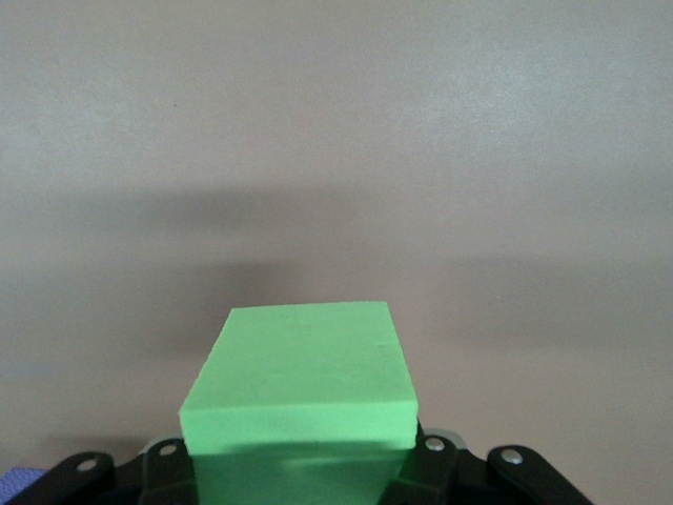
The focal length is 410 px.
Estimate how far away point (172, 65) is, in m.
0.283
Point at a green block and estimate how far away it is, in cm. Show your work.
Pixel: (300, 407)
Edges: (184, 403), (416, 403)
Size in the image = 416 - 184 = 232 px
Actual size ~ 6.1 cm
Distance = focal length * actual size / size in the image = 410 * 6.1 / 232 = 10.8 cm
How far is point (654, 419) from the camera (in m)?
0.331
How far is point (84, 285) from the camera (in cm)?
33.0
